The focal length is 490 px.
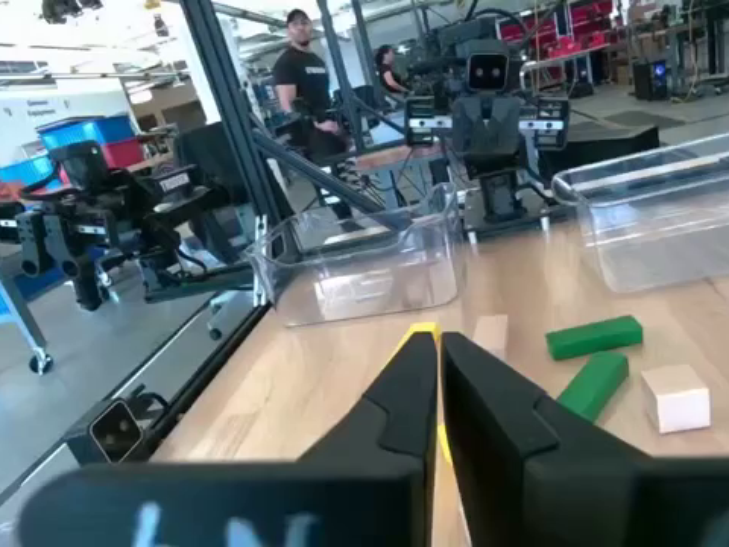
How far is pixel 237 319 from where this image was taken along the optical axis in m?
0.678

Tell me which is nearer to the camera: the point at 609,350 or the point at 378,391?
the point at 378,391

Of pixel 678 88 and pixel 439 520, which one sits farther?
pixel 678 88

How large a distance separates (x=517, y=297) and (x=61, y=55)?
17.507 ft

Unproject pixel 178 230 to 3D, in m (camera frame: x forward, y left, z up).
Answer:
(0.891, 0.328, 0.077)

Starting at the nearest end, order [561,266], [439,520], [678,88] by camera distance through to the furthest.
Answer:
[439,520] < [561,266] < [678,88]

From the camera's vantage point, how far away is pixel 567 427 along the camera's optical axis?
0.201ft

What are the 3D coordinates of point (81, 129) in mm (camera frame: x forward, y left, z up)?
(3648, 2037, 1037)

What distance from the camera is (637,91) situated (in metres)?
4.907

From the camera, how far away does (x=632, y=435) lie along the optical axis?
29.9cm

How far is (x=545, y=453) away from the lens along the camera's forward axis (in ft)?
0.182

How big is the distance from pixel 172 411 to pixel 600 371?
38.0 centimetres

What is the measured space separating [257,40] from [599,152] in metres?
3.561

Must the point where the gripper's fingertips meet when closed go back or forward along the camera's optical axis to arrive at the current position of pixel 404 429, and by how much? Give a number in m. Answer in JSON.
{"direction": "back", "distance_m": 0.046}

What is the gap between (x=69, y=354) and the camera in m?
3.204

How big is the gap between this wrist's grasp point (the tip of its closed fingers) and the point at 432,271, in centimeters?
44.6

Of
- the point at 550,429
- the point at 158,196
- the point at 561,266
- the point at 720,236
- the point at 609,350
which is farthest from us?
the point at 158,196

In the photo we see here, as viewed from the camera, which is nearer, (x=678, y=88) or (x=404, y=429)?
(x=404, y=429)

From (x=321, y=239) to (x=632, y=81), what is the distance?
547.4 cm

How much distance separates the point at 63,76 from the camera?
15.040 feet

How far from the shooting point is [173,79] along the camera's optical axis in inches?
190.92

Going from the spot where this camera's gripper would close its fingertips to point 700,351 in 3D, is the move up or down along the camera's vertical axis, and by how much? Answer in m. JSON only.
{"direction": "down", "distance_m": 0.041}

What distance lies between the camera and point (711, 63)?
15.630 ft

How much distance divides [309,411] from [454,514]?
0.175 m

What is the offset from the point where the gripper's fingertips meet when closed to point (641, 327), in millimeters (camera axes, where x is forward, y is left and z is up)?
(270, -205, -26)

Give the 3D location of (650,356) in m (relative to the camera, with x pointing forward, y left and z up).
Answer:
(0.364, -0.222, -0.064)

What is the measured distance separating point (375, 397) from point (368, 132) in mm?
2171
